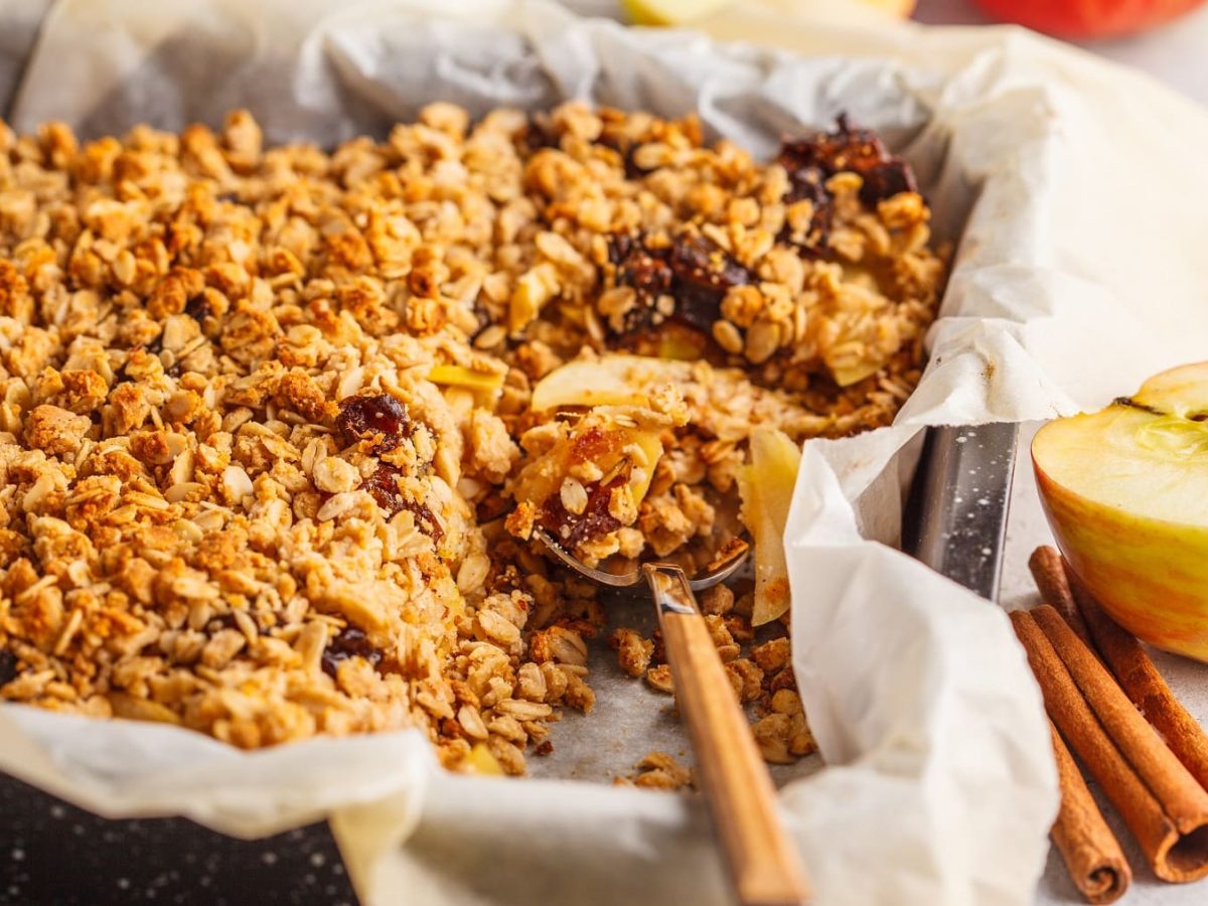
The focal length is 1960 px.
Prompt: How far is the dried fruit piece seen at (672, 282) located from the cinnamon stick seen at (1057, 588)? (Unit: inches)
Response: roughly 4.9 in

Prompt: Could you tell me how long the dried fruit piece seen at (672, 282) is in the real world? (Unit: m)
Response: I'd say 0.036 m.

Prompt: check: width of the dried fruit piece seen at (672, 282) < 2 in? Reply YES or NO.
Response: YES

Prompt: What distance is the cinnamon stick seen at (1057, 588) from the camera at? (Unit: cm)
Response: About 48.1 cm.

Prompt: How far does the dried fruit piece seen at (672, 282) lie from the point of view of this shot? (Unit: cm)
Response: 50.5 cm or so.

